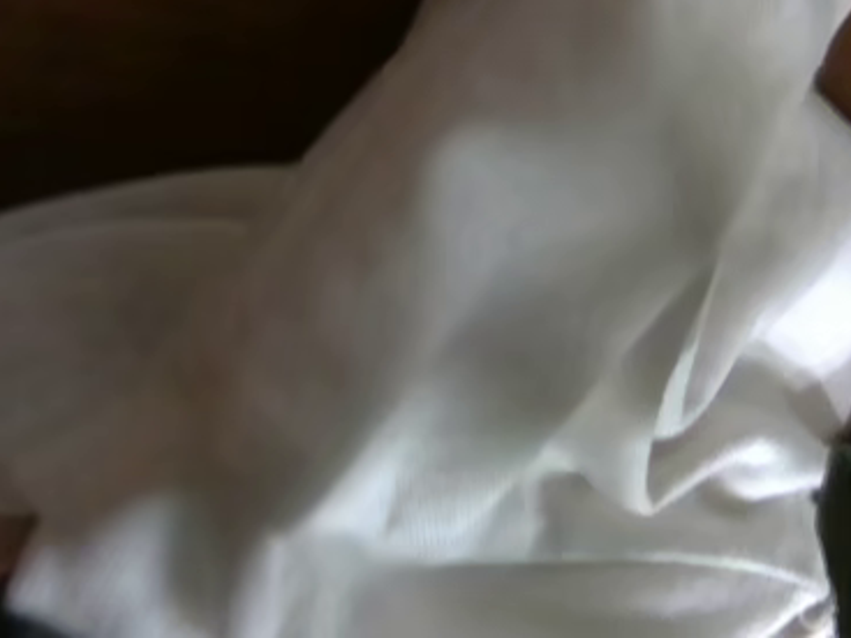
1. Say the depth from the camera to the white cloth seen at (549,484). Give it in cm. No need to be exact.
10 centimeters
